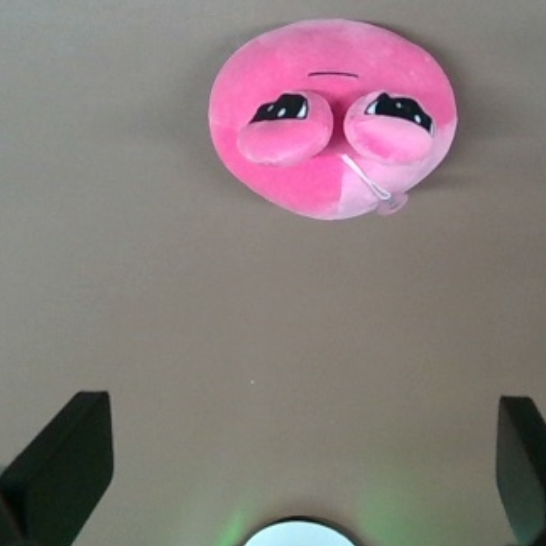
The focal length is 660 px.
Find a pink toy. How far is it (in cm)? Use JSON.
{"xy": [332, 114], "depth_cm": 43.3}
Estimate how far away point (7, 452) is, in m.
0.707
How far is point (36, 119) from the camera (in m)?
0.596
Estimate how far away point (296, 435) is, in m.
0.681
